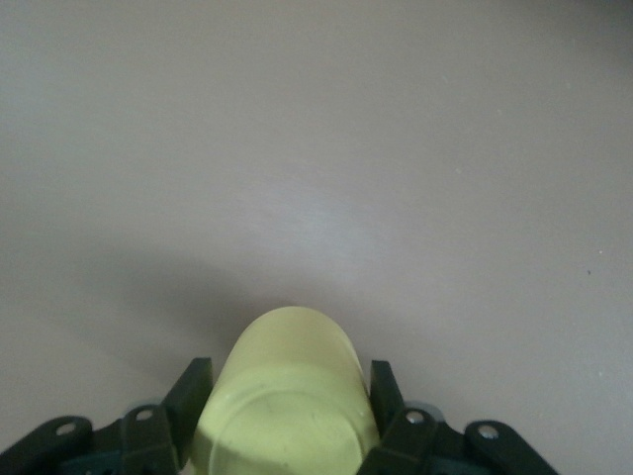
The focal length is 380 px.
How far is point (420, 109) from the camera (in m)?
0.261
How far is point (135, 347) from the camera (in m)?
0.242
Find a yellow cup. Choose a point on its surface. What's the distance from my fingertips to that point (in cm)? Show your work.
Where the fingertips would meet: pixel (293, 378), depth ≈ 16.4 cm
Yellow cup: pixel (287, 411), depth ≈ 12.4 cm
Forward = object depth - fingertip depth = 12.4 - 16.4 = -4.0 cm
Right of the fingertips ≈ 0.0 cm
Down from the fingertips ≈ -0.4 cm
Total distance = sqrt(forward^2 + right^2 + down^2) = sqrt((-4.0)^2 + 0.0^2 + (-0.4)^2) = 4.0 cm
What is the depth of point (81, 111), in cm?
25.1
